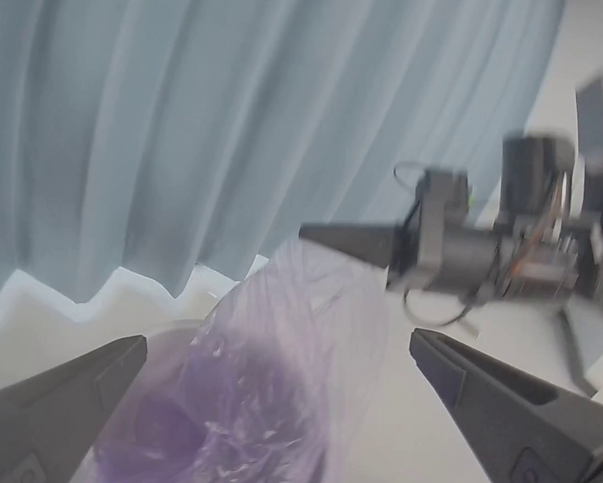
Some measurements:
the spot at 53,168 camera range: 11.8 in
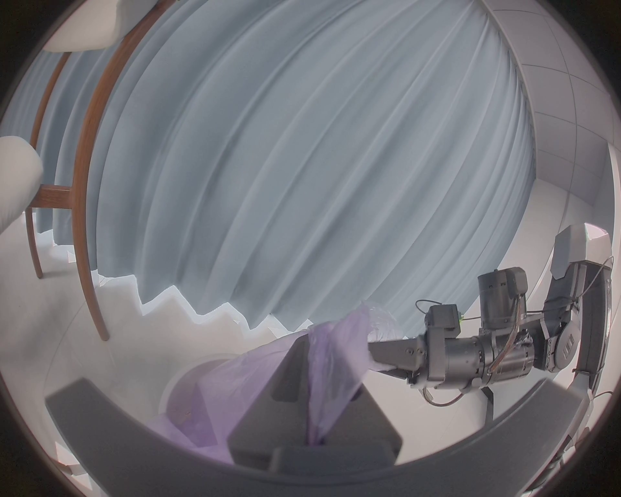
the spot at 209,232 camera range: 15.6 in
